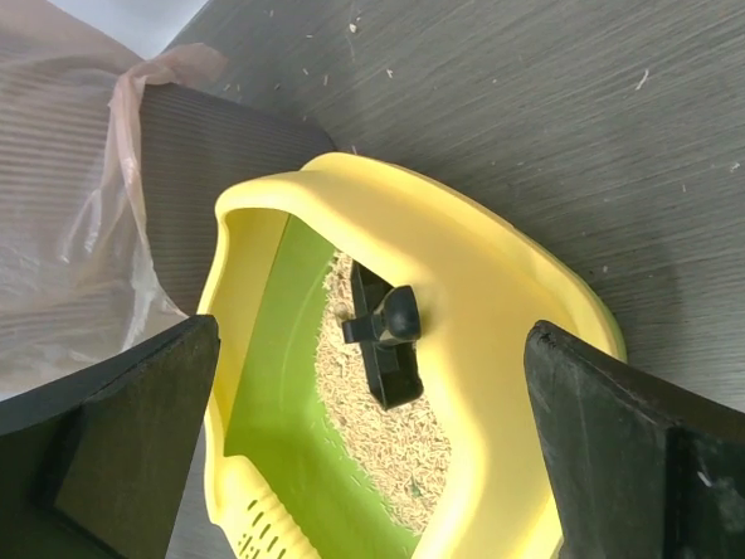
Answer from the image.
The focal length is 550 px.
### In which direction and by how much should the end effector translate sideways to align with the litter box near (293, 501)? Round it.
7 centimetres to the left to line up with the litter box.

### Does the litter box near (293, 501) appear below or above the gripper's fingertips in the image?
The litter box near (293, 501) appears below the gripper's fingertips in the image.

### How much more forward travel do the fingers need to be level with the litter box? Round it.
I'd say 6 centimetres.

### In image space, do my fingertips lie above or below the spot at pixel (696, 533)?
The fingertips appear above the spot at pixel (696, 533) in the photo.

